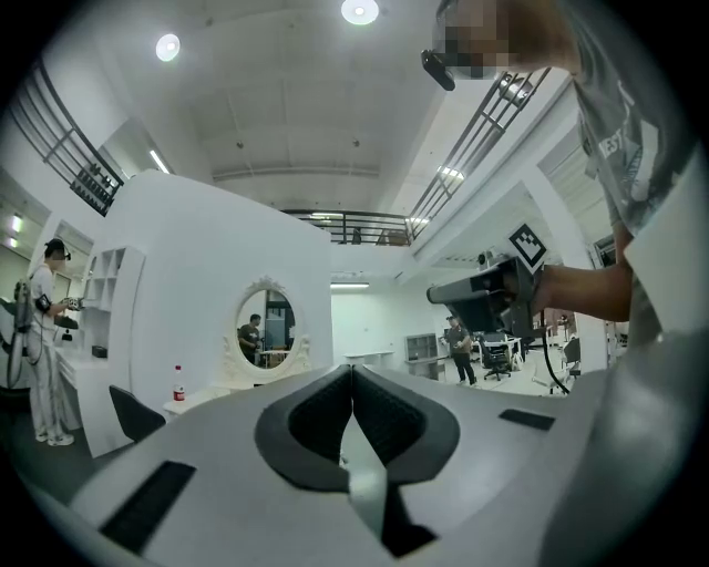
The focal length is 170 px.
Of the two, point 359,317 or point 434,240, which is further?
point 359,317

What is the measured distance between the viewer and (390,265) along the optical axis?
11.095 feet

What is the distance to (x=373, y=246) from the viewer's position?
10.566ft

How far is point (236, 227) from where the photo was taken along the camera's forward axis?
4.202 feet

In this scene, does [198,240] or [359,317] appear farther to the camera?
[359,317]

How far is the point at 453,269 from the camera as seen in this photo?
3582mm

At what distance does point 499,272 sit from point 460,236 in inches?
103.22

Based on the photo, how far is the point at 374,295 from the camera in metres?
4.24

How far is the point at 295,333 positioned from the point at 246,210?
1.23 meters

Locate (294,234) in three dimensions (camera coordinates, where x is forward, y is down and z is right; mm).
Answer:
(1350, -418, -501)

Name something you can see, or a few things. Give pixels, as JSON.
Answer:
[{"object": "table", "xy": [239, 388]}]

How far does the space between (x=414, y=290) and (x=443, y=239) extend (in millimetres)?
2131

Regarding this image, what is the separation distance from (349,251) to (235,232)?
84.91 inches

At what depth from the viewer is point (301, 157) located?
12.837 feet

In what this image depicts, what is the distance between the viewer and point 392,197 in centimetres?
464.2

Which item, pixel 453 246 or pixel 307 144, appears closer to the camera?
pixel 453 246

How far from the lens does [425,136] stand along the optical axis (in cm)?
276.6

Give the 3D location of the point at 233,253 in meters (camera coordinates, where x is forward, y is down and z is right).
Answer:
(1.197, -0.249, -0.986)
